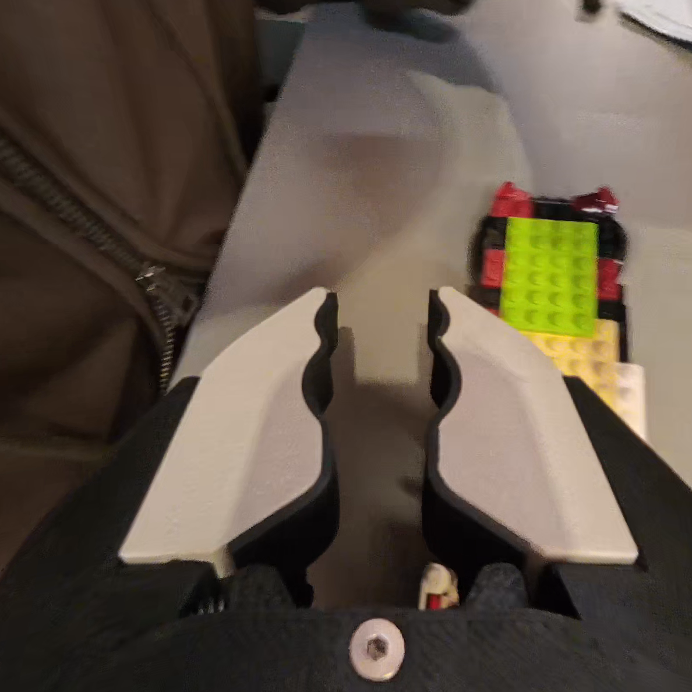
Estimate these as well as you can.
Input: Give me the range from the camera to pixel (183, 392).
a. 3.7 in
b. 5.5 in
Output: a
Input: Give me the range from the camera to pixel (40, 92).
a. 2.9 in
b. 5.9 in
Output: b
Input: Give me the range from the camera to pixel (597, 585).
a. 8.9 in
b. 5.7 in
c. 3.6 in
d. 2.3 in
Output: d
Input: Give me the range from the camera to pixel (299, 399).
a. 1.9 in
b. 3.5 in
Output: b
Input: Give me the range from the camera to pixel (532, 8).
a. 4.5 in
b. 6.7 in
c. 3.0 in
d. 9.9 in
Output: d
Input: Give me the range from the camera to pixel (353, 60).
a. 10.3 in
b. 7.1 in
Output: a
